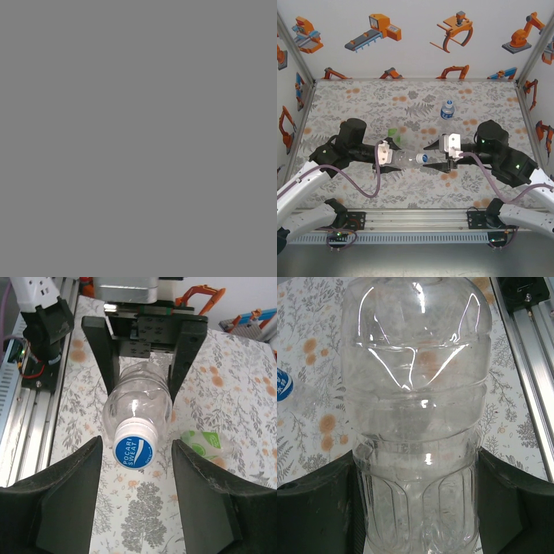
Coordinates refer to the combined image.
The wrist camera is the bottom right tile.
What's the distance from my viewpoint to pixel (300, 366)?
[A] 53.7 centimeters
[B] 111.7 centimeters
[A]
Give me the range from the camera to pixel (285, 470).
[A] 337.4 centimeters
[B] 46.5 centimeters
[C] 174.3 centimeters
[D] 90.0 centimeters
[B]
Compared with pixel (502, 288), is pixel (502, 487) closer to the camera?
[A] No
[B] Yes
[B]
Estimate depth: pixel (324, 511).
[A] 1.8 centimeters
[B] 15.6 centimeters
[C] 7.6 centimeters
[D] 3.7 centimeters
[C]
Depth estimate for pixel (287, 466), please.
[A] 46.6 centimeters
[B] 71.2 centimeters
[A]
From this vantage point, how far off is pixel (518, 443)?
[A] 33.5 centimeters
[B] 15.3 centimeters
[A]
